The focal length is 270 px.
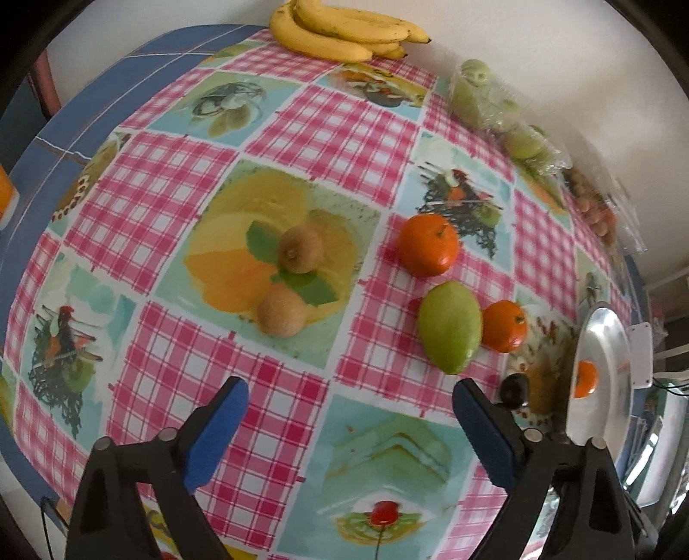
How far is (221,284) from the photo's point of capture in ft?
0.46

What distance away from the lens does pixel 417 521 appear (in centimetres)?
12.6

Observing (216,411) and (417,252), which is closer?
(216,411)

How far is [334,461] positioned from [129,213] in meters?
0.21

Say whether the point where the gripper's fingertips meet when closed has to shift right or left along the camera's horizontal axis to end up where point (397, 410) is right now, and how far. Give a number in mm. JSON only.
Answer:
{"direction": "right", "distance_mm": 29}

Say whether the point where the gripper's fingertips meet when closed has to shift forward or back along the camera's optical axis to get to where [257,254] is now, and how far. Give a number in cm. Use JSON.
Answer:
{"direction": "forward", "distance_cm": 1.8}

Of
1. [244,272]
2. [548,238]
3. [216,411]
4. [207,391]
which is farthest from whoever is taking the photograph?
[548,238]

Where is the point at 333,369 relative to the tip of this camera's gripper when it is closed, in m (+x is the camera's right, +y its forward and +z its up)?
(-0.008, 0.013, -0.002)

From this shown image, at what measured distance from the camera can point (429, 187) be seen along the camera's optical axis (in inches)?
7.71

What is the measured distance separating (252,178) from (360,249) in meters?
0.09

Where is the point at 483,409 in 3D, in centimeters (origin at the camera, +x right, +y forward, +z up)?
(4.8, 8.0, -3.8)

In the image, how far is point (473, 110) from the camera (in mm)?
211

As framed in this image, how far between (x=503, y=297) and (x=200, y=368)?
0.713ft

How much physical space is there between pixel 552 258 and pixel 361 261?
0.22 metres

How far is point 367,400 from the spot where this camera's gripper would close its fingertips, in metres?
0.03

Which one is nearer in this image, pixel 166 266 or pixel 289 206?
pixel 166 266

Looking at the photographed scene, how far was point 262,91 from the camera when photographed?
0.606 ft

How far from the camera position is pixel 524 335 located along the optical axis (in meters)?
0.15

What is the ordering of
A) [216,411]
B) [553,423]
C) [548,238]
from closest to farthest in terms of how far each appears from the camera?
[216,411] → [553,423] → [548,238]

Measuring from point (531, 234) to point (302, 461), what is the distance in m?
0.28

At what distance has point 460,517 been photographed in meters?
0.13

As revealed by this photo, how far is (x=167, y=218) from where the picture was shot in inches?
5.48

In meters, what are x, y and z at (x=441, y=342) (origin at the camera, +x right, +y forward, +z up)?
(0.049, 0.134, -0.021)

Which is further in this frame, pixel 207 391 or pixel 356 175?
pixel 356 175

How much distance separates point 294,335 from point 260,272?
42mm

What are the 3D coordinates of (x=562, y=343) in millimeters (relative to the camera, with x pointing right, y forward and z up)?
(211, 196, -40)

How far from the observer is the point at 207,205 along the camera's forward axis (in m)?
0.15
